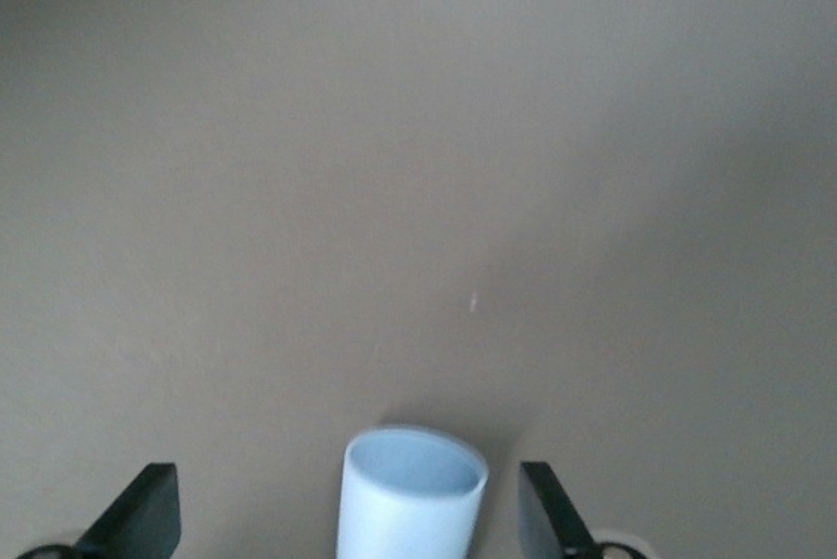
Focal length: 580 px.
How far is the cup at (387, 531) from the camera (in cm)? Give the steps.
Real size ≈ 6.9 cm
Opposite edges: (337, 527), (470, 538)
Size in the image = √((470 - 337)² + (538 - 527)²) = 133 px
Depth = focal length × real size / size in the image = 580 × 6.9 / 133 = 30.1 cm
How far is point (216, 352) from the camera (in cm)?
34.6
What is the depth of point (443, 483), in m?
0.336
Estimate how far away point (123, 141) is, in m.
0.336
